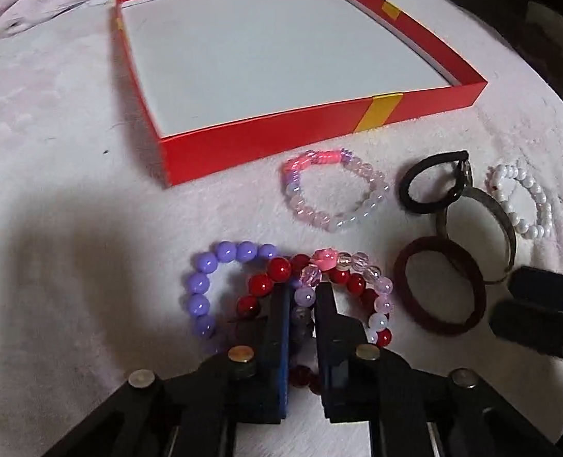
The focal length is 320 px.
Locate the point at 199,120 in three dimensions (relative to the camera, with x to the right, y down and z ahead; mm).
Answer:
(-47, -60, 167)

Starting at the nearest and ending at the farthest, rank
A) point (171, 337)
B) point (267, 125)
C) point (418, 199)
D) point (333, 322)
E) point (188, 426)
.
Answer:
point (188, 426) → point (333, 322) → point (171, 337) → point (267, 125) → point (418, 199)

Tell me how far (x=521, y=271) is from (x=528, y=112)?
10.76 inches

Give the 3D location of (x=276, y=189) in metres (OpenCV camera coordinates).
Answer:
(-0.002, -0.019, 0.158)

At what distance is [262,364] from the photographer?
3.13 inches

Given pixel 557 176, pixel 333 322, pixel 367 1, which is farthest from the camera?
pixel 367 1

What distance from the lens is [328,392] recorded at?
70mm

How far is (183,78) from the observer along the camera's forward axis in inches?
7.19

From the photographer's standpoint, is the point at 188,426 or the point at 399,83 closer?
the point at 188,426

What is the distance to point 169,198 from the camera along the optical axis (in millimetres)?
148

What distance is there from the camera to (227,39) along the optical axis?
213 mm

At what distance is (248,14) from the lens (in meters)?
0.24

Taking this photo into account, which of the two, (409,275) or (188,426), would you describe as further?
(409,275)

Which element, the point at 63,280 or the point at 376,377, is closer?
the point at 376,377

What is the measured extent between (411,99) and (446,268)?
10.6cm

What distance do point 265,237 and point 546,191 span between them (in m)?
0.24

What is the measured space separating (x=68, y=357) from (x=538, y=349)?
0.19 m

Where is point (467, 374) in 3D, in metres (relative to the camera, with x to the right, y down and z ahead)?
(0.046, 0.038, 0.064)

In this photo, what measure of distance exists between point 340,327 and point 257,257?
0.187 ft

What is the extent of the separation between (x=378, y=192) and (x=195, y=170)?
0.309 feet

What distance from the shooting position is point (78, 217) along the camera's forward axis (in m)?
0.13

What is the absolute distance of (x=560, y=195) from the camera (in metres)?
0.20

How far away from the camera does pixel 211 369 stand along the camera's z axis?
0.07m
